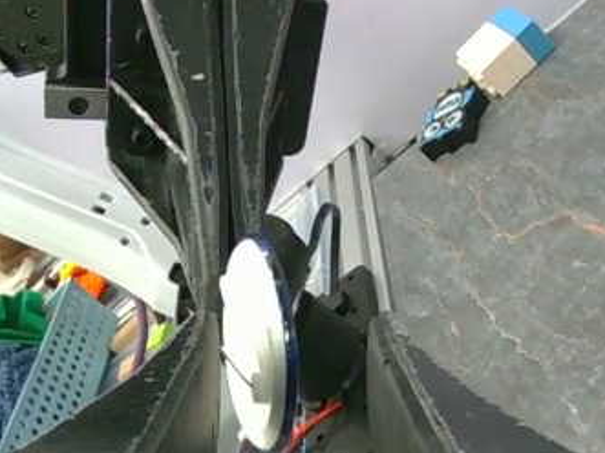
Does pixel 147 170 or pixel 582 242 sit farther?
pixel 582 242

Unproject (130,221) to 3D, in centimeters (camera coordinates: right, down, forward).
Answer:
(-10.6, -0.3, 48.9)

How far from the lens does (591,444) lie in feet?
1.26

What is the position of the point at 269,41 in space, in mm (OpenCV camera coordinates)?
(-8, -44, 187)

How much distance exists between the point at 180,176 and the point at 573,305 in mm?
311

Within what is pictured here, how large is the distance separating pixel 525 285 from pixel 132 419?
42.7 cm

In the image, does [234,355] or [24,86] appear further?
[24,86]

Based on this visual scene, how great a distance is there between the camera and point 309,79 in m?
0.23

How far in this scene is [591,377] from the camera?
408 mm

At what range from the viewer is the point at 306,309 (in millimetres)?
531

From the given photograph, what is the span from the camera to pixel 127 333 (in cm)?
91.7

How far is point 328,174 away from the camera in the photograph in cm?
81.6

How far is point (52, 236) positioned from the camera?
49.2 centimetres

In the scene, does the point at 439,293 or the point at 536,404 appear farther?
the point at 439,293

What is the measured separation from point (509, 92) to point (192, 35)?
51.0 cm

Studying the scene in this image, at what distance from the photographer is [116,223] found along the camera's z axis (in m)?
0.48
